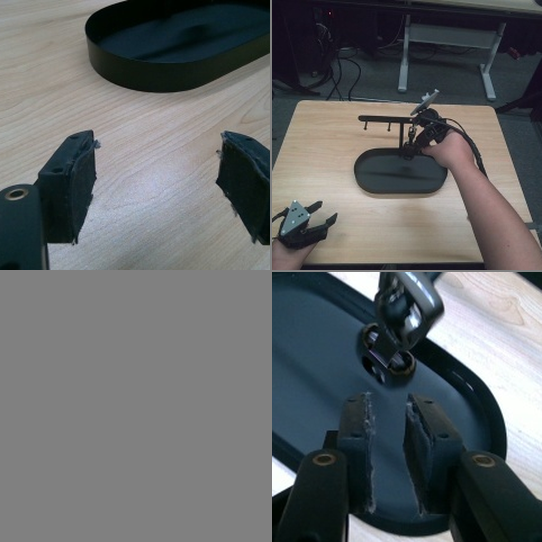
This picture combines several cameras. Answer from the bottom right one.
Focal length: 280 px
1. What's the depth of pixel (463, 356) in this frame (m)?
0.269 m, roughly.
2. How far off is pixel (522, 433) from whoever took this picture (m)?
I'd estimate 0.271 m.
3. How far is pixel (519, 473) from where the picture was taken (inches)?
Close to 10.6 in.
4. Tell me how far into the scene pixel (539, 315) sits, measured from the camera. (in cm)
28.0 cm.
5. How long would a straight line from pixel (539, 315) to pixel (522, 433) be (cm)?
Approximately 11.3 cm.
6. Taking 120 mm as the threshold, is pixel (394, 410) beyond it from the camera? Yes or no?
Yes
